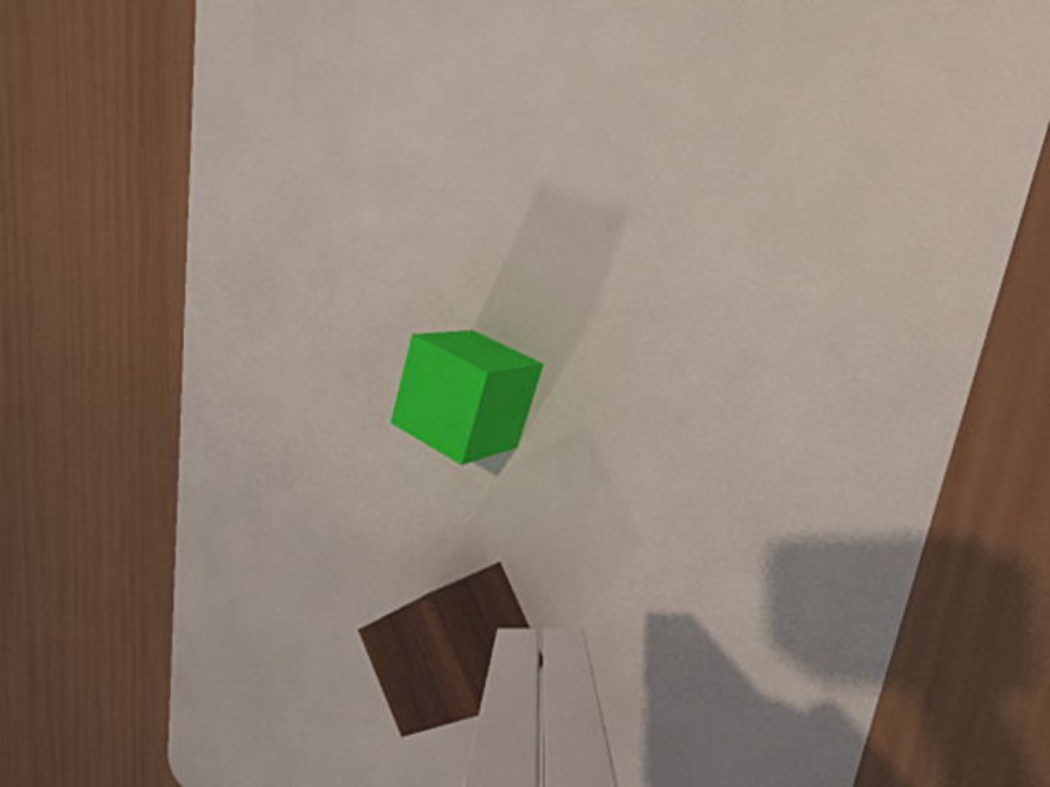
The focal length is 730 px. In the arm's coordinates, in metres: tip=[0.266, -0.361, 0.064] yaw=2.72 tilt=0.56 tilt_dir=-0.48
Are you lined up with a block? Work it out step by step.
Block: pixel (465, 394)
Where the gripper would land: (745, 515)
Gap right in the picture ≈ -0.076 m
Gap up in the picture ≈ 0.032 m
Picture right, in the arm's axes = (cos(yaw), sin(yaw)) = (cos(2.72), sin(2.72)) = (-0.912, 0.409)
Picture up, in the arm's axes = (-sin(yaw), cos(yaw)) = (-0.409, -0.912)
Move = gap right × picture right + gap up × picture up = -0.076 × (-0.912, 0.409) + 0.032 × (-0.409, -0.912) = (0.056, -0.060) m
Target = tip + move = (0.266, -0.361) + (0.056, -0.060) = (0.322, -0.421) m
Distance to move = √(0.056² + (-0.060)²) = 0.082 m
Lined up (within 0.02 m)? 0.082 ≥ 0.02, so no
